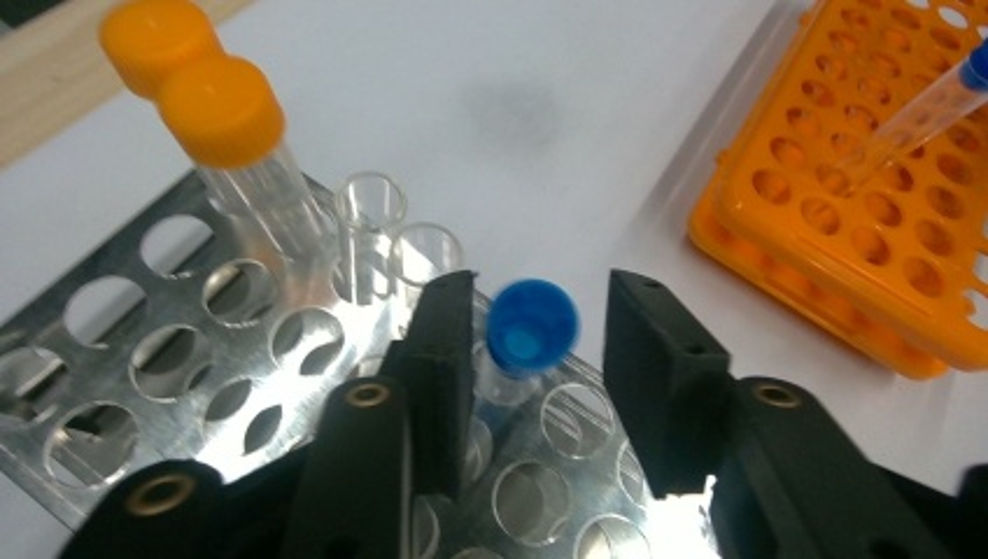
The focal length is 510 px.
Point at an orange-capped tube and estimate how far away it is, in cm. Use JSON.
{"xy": [217, 103], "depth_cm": 9.4}
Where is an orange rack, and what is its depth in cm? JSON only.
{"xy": [865, 257], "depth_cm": 20.4}
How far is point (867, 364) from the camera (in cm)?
23.4
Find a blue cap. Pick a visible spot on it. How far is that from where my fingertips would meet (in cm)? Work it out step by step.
Where the fingertips would meet: pixel (537, 313), depth ≈ 11.4 cm
Blue cap: pixel (532, 322), depth ≈ 9.5 cm
Forward = object depth − fingertip depth = 9.5 − 11.4 = -1.9 cm
Right of the fingertips ≈ -0.2 cm
Down from the fingertips ≈ 0.1 cm
Distance = √(forward² + right² + down²) = √((-1.9)² + (-0.2)² + 0.1²) = 1.9 cm
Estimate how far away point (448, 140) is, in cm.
25.6
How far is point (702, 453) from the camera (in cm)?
7.7
